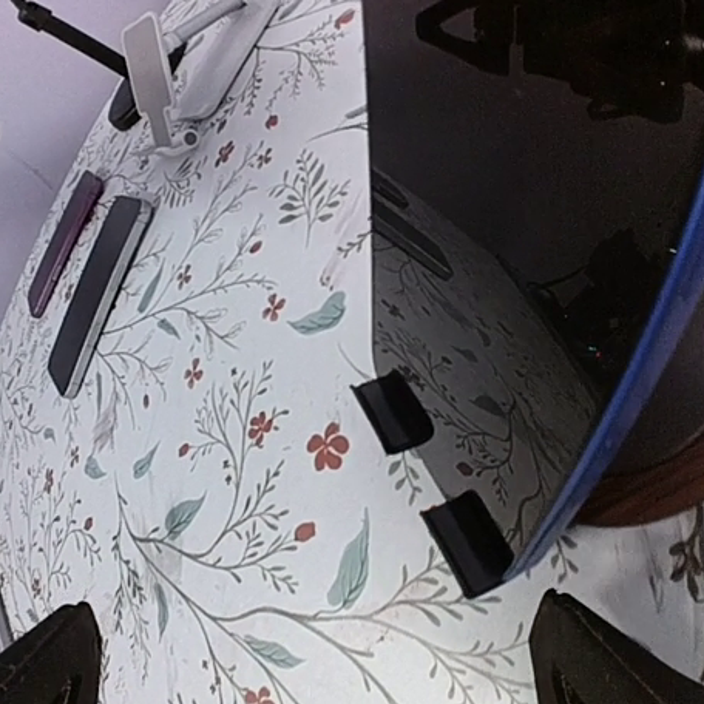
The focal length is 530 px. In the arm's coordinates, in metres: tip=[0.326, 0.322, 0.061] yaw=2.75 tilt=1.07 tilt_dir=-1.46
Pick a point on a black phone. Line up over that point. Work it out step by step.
Black phone: pixel (538, 170)
Where the gripper would land: (441, 619)
Offset right in the picture ≈ 0.065 m
Offset up in the picture ≈ 0.052 m
Picture right, in the arm's axes = (cos(yaw), sin(yaw)) = (cos(2.75), sin(2.75)) = (-0.924, 0.382)
Picture up, in the arm's axes = (-sin(yaw), cos(yaw)) = (-0.382, -0.924)
Move = offset right * picture right + offset up * picture up = 0.065 * (-0.924, 0.382) + 0.052 * (-0.382, -0.924) = (-0.080, -0.023) m
New position = tip + move = (0.326, 0.322) + (-0.080, -0.023) = (0.246, 0.299) m
Distance to move = sqrt((-0.080)^2 + (-0.023)^2) = 0.083 m
Lined up before the move (within 0.02 m)? 0.083 >= 0.02, so no
